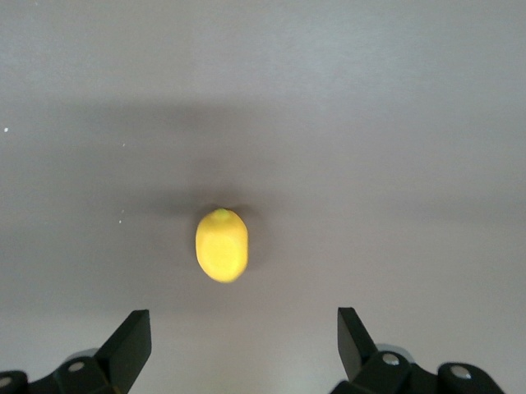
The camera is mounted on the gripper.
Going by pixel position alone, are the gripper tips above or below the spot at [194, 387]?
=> Above.
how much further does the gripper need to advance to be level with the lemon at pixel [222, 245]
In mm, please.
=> 186 mm.
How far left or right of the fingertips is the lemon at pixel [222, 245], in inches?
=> Left by 1.4 in.
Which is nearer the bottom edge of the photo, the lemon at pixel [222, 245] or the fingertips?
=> The fingertips.
